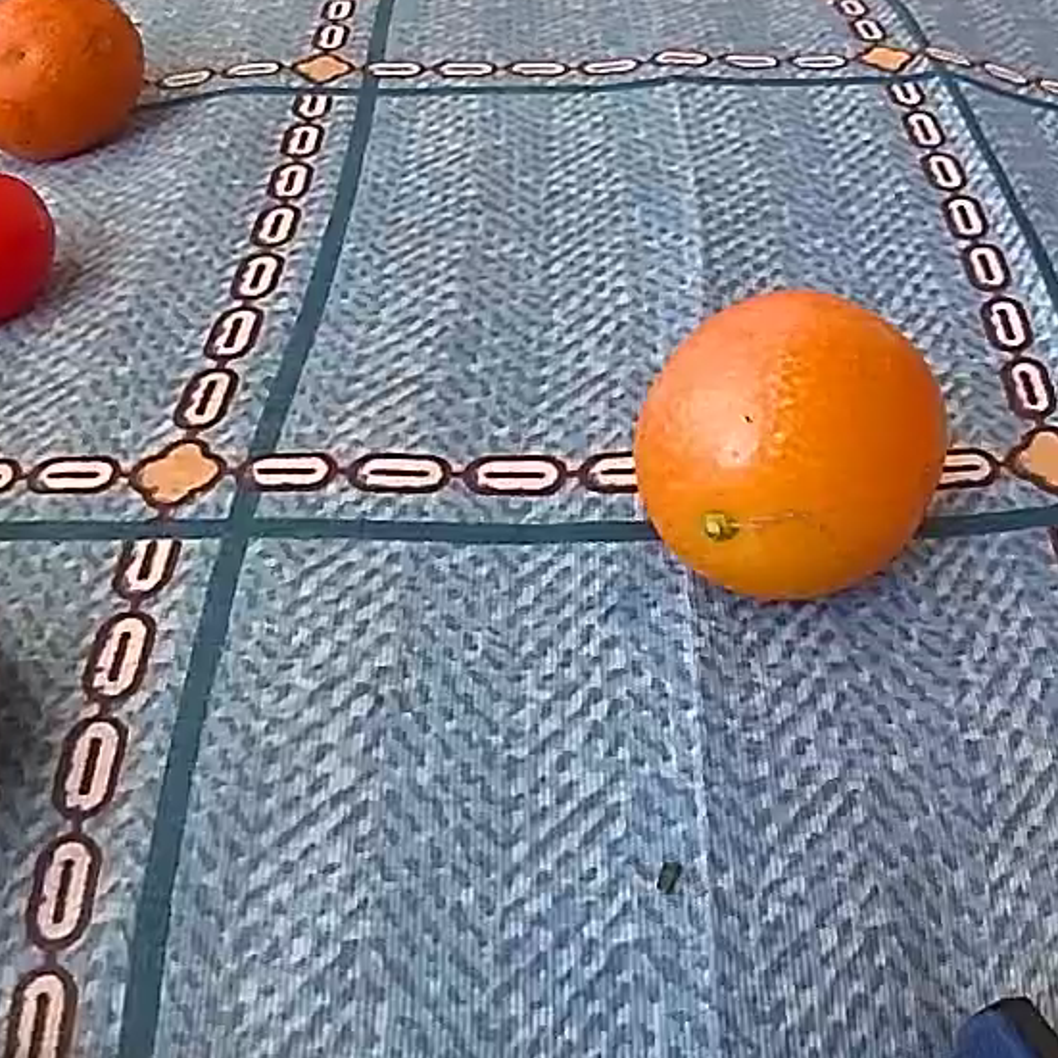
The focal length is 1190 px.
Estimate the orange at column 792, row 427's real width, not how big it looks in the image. 1.4 inches.
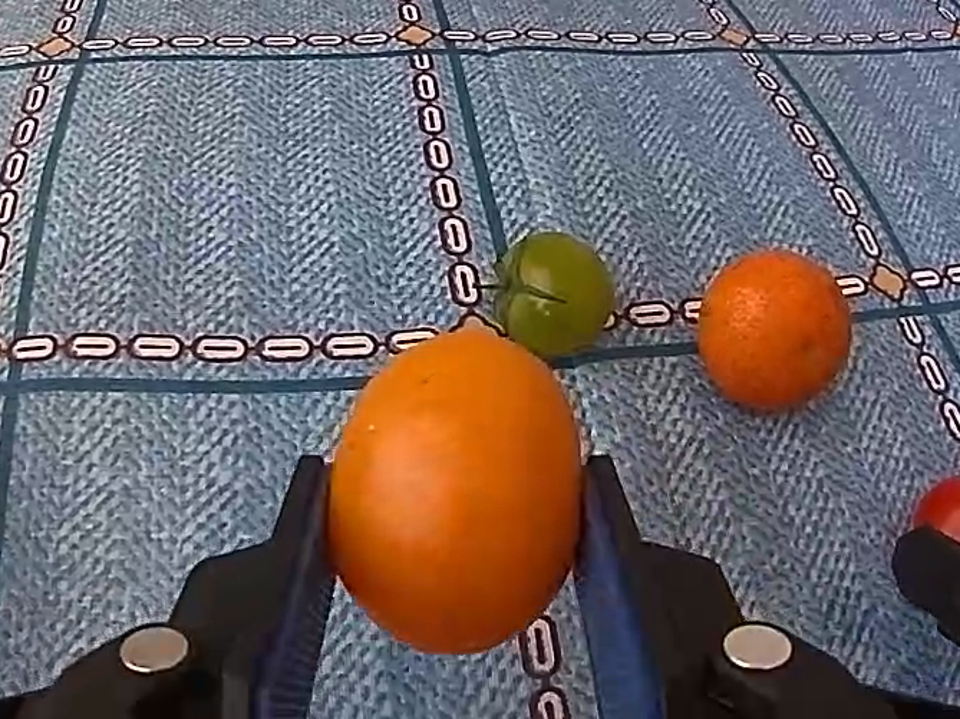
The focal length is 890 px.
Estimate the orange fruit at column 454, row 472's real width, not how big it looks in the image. 1.3 inches.
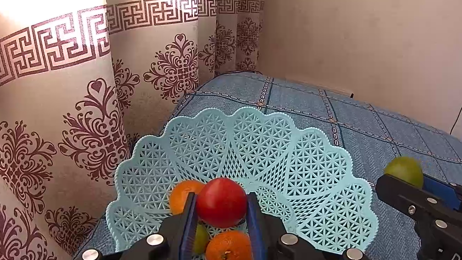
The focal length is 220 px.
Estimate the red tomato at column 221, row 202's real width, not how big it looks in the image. 1.0 inches.
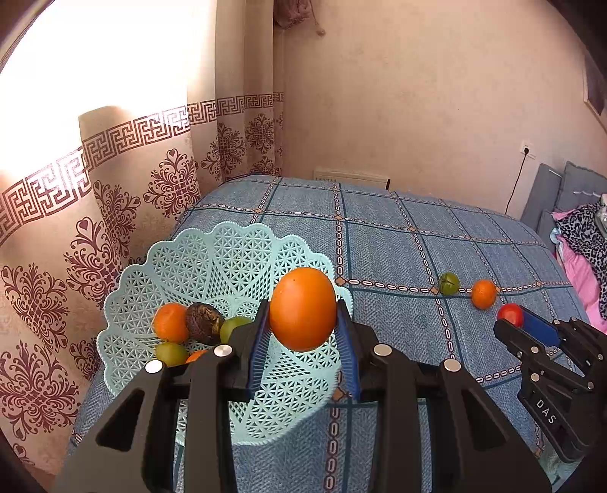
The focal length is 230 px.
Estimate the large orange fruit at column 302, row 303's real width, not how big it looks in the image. 1.3 inches.
